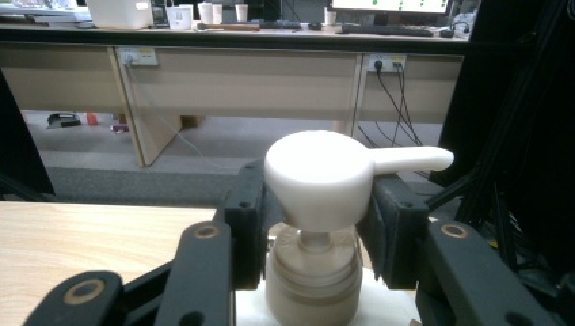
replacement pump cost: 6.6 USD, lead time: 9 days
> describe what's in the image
A black gripper is holding the white pump top of a bottle over a light wood surface, with a long desk and cables in the background.
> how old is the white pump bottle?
Can't tell its age from a photo.
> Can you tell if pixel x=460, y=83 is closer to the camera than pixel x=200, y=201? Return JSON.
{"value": true}
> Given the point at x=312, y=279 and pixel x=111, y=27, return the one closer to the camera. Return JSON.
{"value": "point at x=312, y=279"}
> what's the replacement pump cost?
6.6 USD
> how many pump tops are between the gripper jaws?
There's one.
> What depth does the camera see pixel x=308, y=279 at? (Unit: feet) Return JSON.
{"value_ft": 0.3}
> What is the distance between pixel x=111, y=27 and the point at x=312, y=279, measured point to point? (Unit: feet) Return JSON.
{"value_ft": 5.5}
